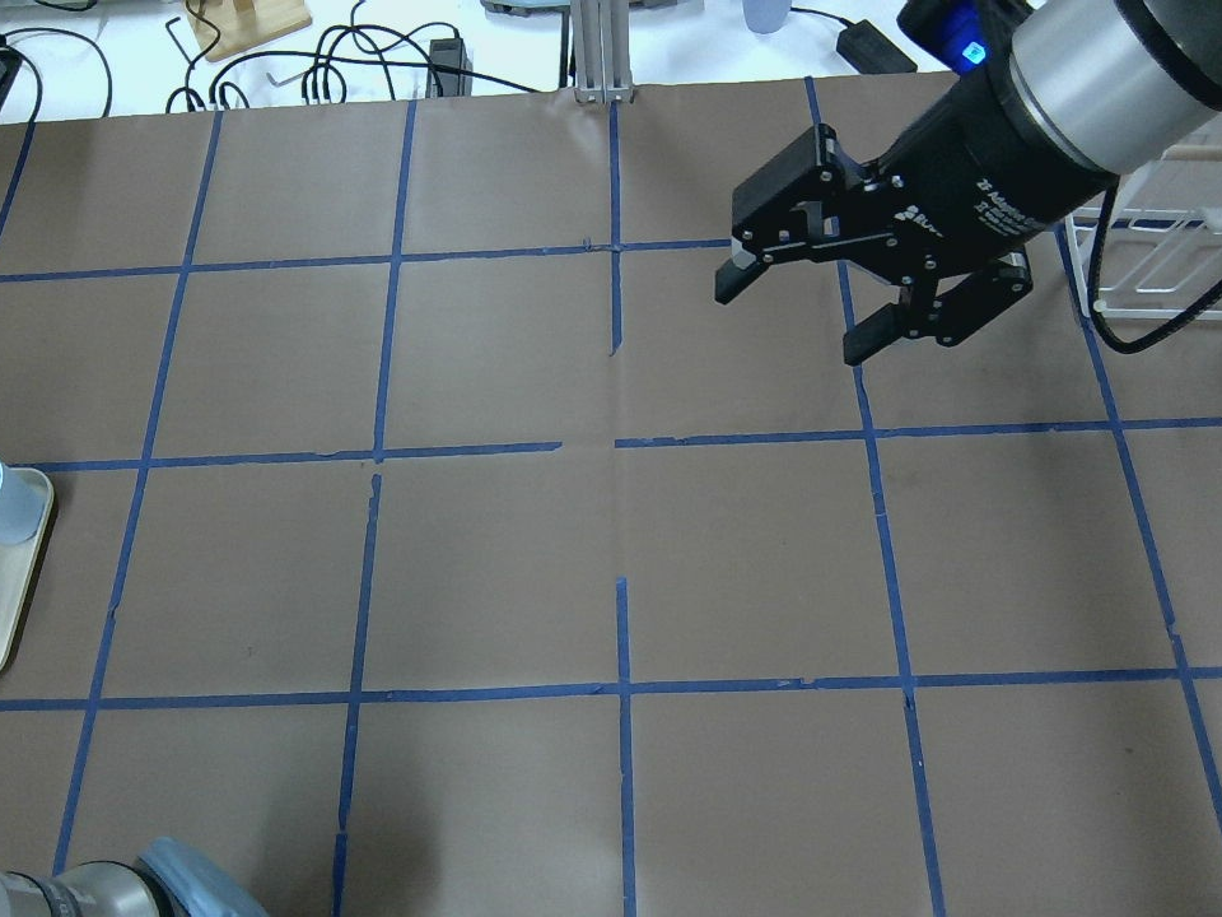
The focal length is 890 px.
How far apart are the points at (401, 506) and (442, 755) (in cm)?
23.9
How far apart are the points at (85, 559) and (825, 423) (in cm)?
73.5
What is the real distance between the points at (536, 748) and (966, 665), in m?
0.381
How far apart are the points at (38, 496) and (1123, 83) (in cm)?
95.1
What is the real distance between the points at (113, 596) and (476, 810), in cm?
40.6
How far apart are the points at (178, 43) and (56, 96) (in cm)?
18.1
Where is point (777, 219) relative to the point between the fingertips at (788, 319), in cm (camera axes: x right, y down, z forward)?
-2.2, -3.4, -7.9
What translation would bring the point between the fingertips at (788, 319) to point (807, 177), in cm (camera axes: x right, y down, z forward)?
-1.3, -4.6, -10.3
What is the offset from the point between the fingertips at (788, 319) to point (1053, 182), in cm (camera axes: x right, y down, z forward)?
7.7, -3.3, -13.8
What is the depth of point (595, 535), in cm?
84.4
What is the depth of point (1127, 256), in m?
0.933
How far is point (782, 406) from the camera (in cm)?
89.4
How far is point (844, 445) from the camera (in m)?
0.869
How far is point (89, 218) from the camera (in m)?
1.041
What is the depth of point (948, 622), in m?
0.796
